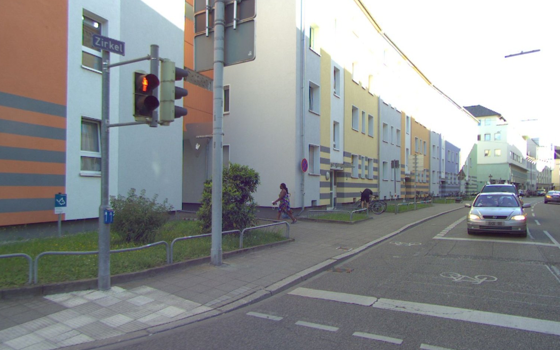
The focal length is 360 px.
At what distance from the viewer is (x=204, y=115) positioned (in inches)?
680

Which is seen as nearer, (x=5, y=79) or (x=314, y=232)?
(x=5, y=79)

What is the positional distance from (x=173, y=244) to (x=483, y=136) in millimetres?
80630

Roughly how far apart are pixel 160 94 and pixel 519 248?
9.25 m

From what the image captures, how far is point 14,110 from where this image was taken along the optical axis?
311 inches

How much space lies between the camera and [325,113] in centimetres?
1860

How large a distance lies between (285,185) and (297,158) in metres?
1.83

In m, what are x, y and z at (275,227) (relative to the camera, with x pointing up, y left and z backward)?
(-1.70, 0.18, -12.26)

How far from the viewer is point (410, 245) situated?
33.3ft

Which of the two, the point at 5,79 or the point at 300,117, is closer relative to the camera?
the point at 5,79

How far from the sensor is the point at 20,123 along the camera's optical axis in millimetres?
8007

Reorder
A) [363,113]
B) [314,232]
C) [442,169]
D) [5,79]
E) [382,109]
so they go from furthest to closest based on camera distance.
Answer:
[442,169] → [382,109] → [363,113] → [314,232] → [5,79]

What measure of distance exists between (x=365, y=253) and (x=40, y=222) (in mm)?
8020

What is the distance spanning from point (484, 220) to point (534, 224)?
4.44 m

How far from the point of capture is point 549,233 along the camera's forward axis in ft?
41.0

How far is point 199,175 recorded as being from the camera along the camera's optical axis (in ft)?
59.5

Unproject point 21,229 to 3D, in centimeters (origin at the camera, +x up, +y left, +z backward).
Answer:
(-123, 606, -814)

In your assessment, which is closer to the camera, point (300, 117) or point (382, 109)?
point (300, 117)

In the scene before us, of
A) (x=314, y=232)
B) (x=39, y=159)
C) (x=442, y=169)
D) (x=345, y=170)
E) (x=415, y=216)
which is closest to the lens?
(x=39, y=159)

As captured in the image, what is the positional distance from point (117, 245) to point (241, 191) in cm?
334

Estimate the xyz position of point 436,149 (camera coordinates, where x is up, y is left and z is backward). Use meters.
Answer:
(2.89, -18.17, -43.82)

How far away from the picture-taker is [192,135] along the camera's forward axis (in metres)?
7.48

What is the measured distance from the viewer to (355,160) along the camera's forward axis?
74.9 feet
